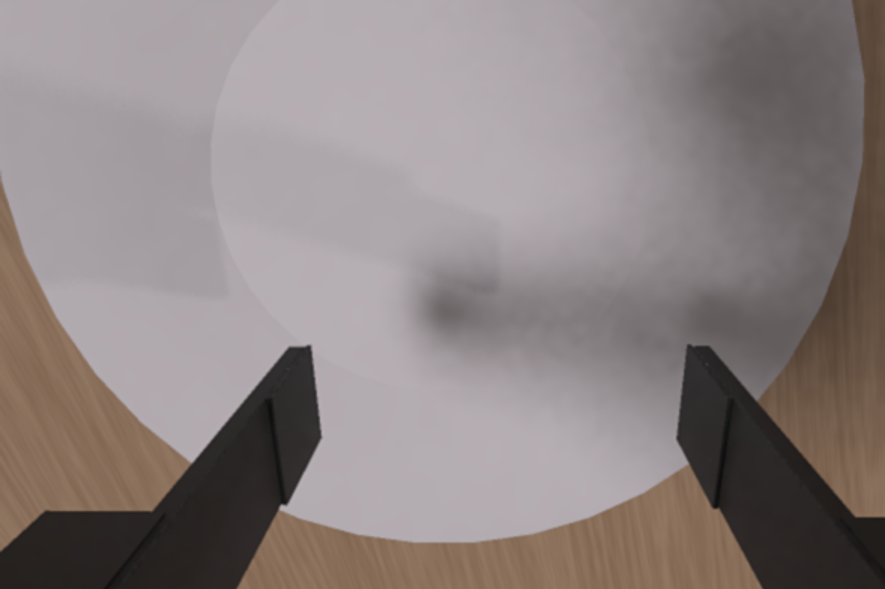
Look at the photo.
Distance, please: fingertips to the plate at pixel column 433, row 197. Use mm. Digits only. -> 62
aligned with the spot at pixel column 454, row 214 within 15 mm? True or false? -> false
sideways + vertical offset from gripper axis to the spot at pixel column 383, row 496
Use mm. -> left: 32, then down: 57
